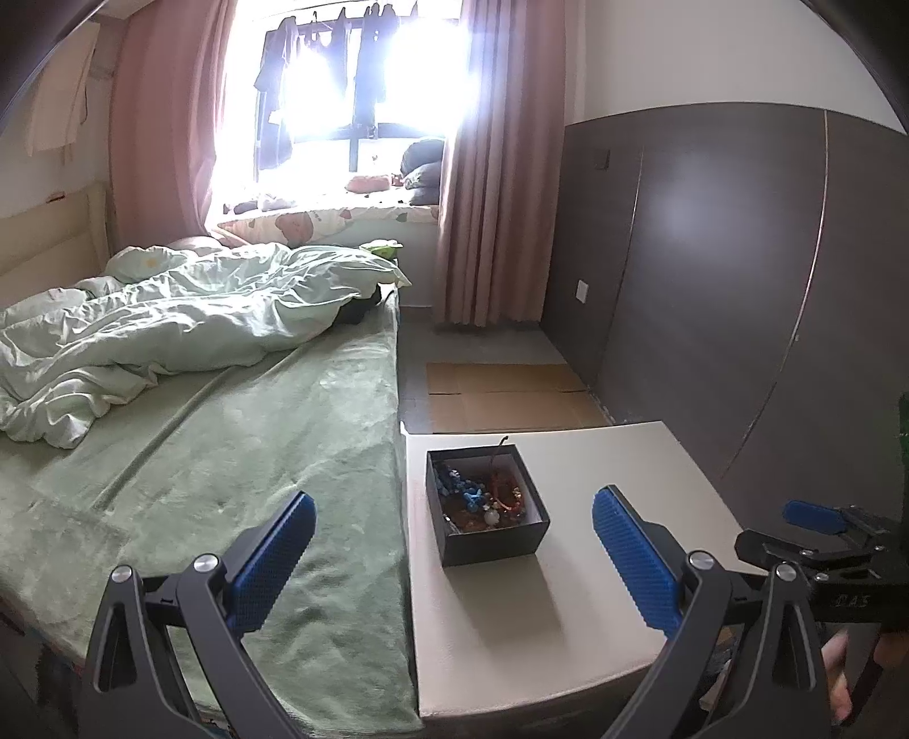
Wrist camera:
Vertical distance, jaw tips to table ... 232 mm.
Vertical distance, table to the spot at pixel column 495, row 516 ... 26 mm.
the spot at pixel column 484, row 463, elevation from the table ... 40 mm.
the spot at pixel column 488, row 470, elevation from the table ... 31 mm.
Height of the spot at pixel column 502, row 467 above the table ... 35 mm.
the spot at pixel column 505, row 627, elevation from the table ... 0 mm.
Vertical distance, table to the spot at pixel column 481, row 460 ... 44 mm.
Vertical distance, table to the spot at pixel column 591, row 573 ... 0 mm.
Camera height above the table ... 331 mm.
